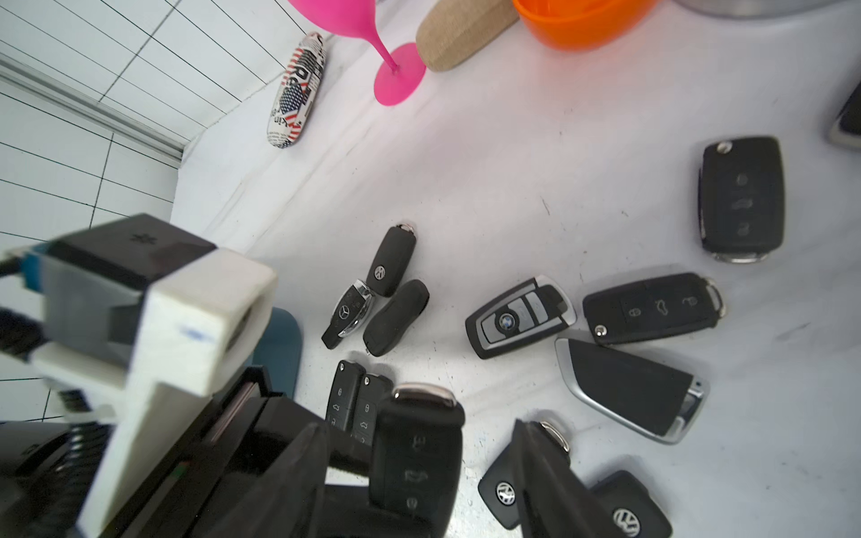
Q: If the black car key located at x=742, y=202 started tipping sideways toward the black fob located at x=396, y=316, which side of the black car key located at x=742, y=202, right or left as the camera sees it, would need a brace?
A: Left.
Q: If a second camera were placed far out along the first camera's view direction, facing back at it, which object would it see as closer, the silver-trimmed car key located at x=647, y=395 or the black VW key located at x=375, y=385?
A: The black VW key.
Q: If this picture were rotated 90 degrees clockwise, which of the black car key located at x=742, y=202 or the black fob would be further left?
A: The black fob.
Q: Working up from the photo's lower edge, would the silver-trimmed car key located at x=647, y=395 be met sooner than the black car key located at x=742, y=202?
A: Yes.
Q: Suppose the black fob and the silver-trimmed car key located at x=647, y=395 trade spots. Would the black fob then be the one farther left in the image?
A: No.
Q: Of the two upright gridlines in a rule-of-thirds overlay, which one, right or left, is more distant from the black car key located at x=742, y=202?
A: Left.
